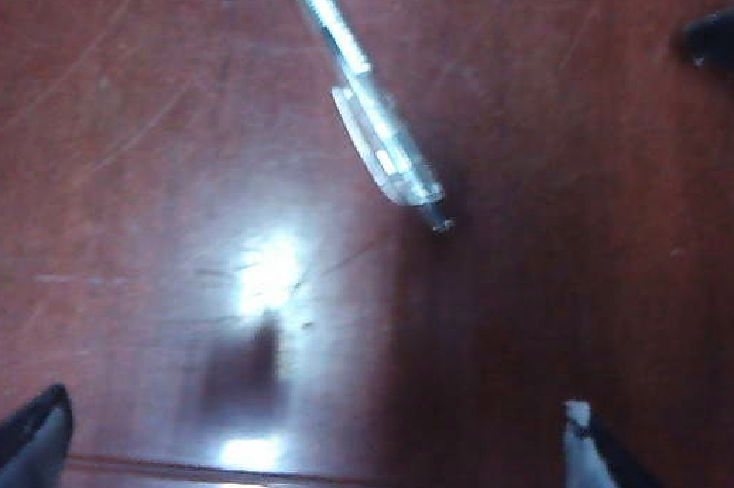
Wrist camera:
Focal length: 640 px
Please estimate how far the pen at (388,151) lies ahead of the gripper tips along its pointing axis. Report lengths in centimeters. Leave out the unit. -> 10.9
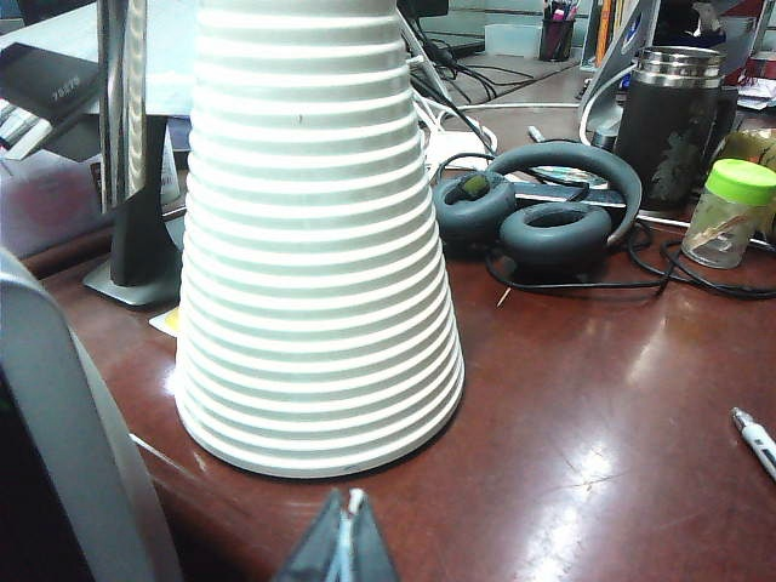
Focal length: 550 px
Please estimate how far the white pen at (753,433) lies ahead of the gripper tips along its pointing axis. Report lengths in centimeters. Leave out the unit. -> 15.6
